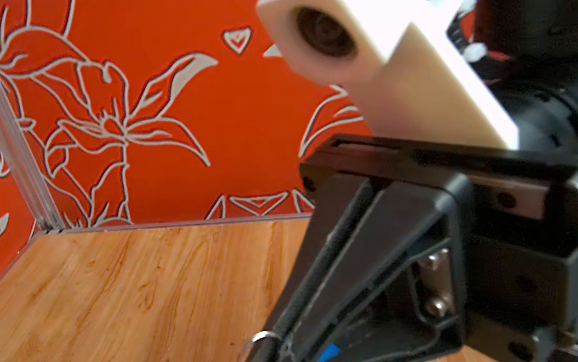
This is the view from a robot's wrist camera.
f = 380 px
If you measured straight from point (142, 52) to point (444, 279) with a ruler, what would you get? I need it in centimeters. 57.9 cm
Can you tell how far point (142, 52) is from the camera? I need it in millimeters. 589 mm
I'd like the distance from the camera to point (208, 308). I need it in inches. 18.3 in
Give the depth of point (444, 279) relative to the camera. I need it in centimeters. 13.7 cm
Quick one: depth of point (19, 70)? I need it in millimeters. 592 mm
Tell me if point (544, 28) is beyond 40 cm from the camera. No
